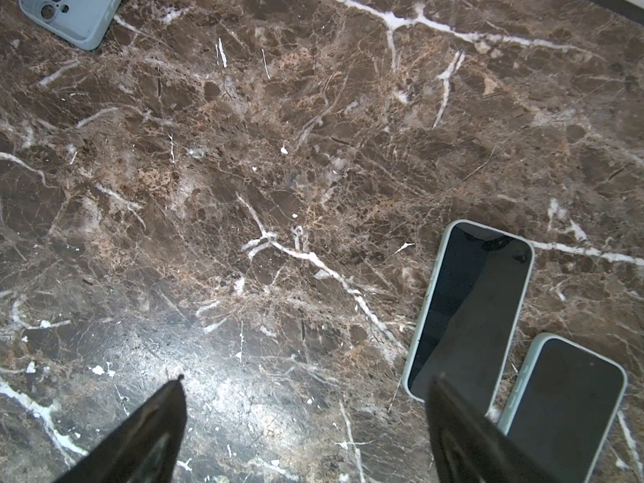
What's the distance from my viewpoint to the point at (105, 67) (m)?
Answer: 0.24 metres
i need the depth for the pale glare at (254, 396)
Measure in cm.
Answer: 24 centimetres
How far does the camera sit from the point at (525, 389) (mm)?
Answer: 239 millimetres
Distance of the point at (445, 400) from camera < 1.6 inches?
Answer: no
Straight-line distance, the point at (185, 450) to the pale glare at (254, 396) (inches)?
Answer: 3 inches
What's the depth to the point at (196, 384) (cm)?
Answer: 24 centimetres
